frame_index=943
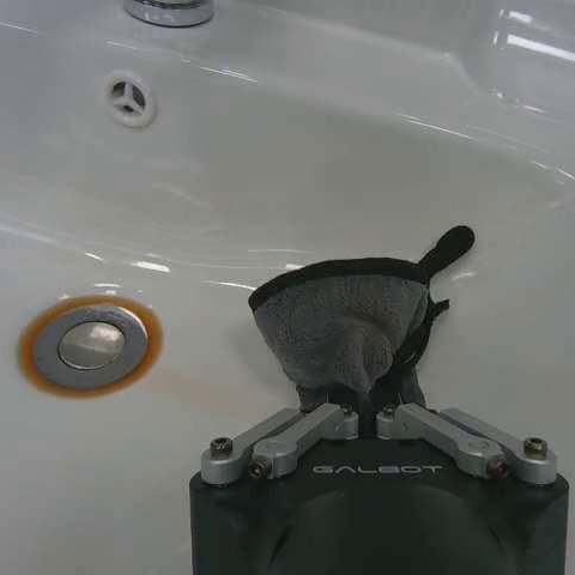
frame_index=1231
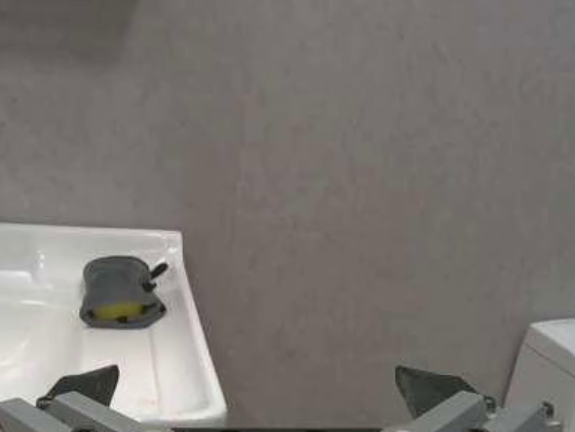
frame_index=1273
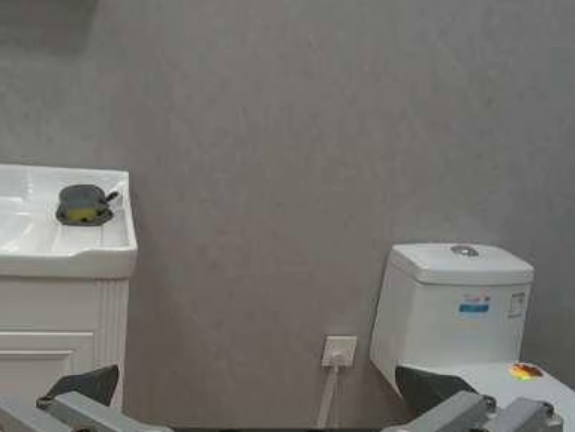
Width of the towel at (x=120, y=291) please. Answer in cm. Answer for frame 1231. The towel at (x=120, y=291): about 10 centimeters.
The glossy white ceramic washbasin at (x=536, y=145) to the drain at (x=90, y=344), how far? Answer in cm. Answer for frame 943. About 27 centimeters apart.
